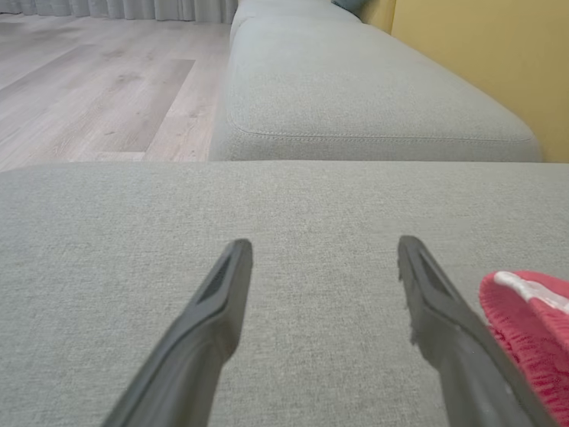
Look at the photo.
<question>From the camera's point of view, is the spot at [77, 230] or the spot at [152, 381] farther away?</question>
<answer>the spot at [77, 230]</answer>
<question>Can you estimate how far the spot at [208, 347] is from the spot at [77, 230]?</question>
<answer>25.2 cm</answer>
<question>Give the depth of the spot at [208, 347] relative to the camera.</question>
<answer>7.6 cm</answer>
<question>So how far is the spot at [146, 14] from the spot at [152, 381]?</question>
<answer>387.3 cm</answer>
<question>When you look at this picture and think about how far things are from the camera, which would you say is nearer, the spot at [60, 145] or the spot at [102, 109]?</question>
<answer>the spot at [60, 145]</answer>
